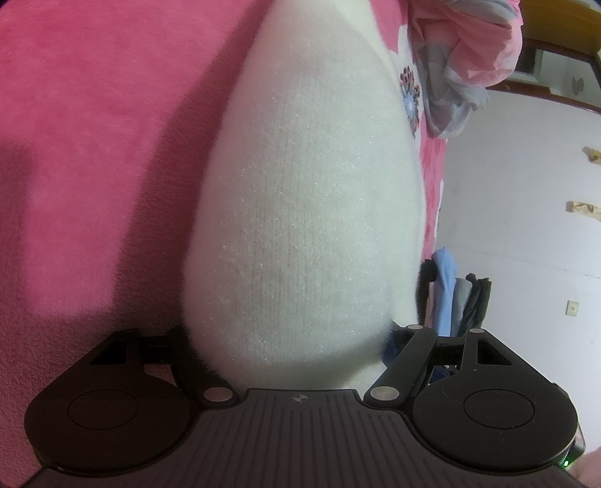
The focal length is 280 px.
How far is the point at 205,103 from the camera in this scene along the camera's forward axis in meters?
0.102

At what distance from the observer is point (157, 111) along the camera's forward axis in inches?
3.41

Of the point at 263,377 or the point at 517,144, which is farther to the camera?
the point at 517,144

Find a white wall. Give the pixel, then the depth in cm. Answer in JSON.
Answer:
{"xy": [526, 225], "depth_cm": 129.0}

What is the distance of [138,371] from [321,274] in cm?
6.3

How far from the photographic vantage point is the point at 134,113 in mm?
79

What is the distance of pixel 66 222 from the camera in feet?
0.227

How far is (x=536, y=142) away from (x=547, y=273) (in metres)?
0.853

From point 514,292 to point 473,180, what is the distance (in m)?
0.718

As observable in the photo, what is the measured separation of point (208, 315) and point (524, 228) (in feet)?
5.875

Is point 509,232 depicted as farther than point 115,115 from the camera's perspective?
Yes

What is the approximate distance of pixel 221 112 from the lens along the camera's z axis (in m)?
0.111

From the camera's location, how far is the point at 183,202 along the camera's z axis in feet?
0.349

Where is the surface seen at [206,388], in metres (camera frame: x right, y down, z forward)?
(-0.025, 0.035, 0.065)

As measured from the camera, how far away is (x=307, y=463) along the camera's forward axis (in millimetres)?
41

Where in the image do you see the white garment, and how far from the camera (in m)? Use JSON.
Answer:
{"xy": [300, 207], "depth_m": 0.088}

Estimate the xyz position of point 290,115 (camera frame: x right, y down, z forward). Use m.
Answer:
(-0.004, -0.046, 0.089)

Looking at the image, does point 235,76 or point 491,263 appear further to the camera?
point 491,263

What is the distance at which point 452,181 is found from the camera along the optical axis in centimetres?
157.8
